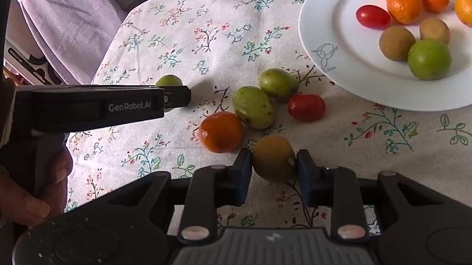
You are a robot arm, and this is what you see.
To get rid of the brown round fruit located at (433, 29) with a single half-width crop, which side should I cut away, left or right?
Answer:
right
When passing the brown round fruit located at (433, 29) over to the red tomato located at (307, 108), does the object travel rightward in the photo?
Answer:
no
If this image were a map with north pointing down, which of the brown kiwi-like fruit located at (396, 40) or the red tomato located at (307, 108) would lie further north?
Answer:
the red tomato
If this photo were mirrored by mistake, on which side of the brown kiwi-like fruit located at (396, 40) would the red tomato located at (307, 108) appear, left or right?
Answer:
right
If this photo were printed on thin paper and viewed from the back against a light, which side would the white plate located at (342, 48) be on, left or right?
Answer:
left
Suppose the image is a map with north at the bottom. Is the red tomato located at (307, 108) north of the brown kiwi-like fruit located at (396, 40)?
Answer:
yes
